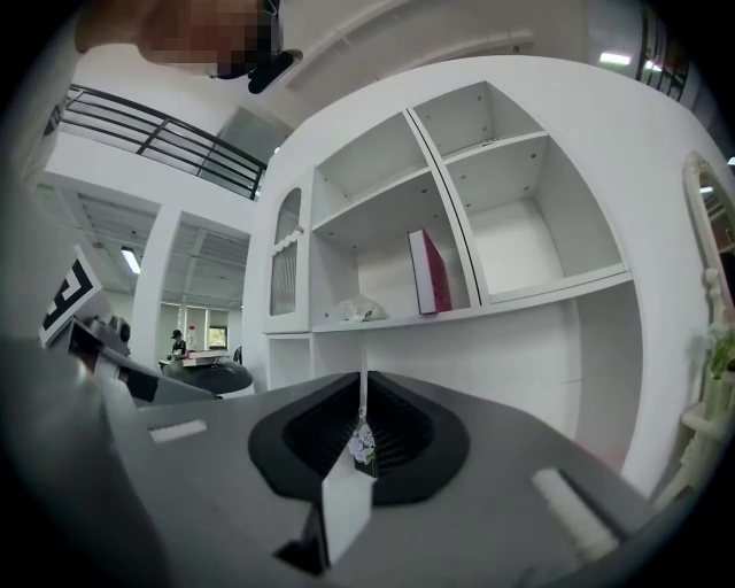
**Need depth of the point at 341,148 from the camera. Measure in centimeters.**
Roughly 54.2 cm.

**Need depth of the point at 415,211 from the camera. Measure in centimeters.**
Roughly 48.0 cm.

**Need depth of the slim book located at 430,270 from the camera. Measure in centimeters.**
Roughly 29.3 cm.

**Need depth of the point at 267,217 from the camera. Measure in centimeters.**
Roughly 143.5 cm.

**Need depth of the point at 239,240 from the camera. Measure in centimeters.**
Roughly 172.4 cm.

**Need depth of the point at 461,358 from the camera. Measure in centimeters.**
Roughly 45.1 cm.

